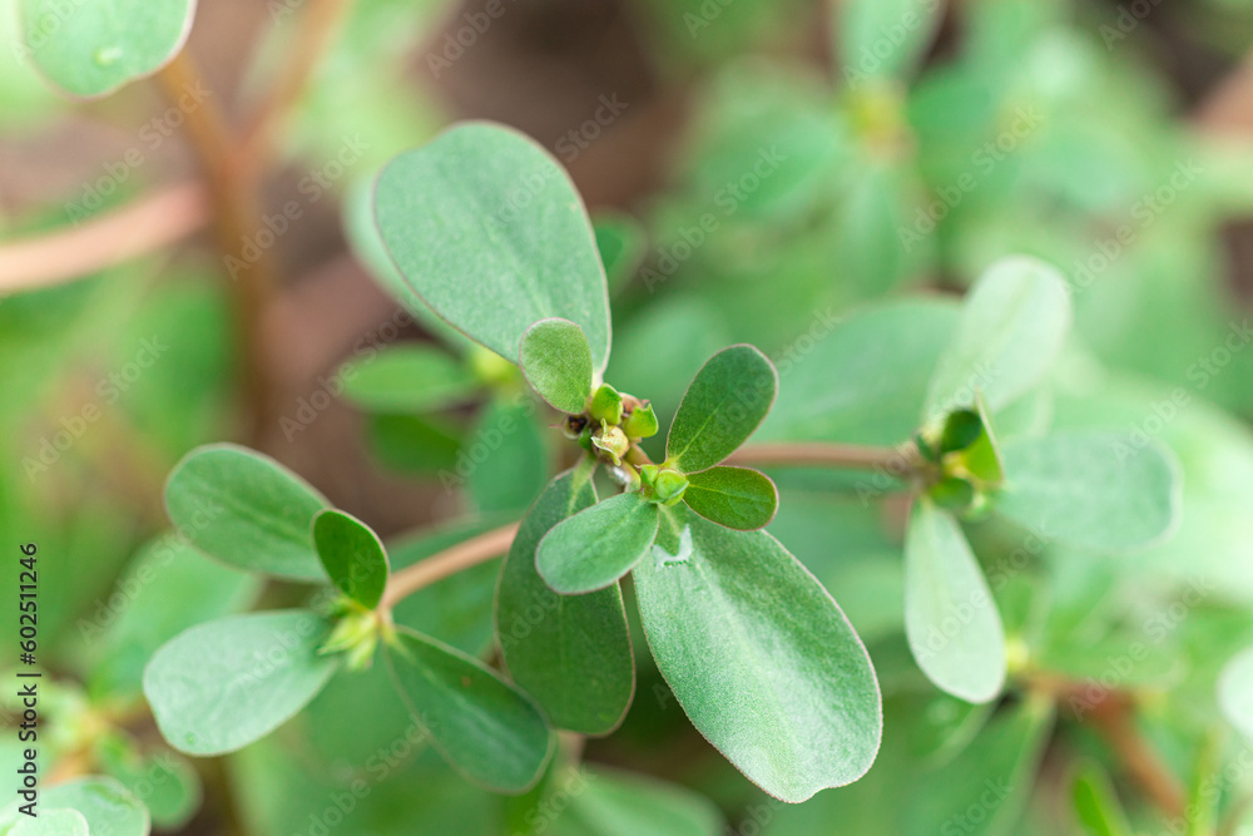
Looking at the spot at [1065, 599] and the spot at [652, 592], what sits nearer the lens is the spot at [652, 592].
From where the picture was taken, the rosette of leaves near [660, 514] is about 4 inches away.
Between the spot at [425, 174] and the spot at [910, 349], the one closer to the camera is the spot at [425, 174].
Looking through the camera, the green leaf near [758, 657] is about 4 inches away.
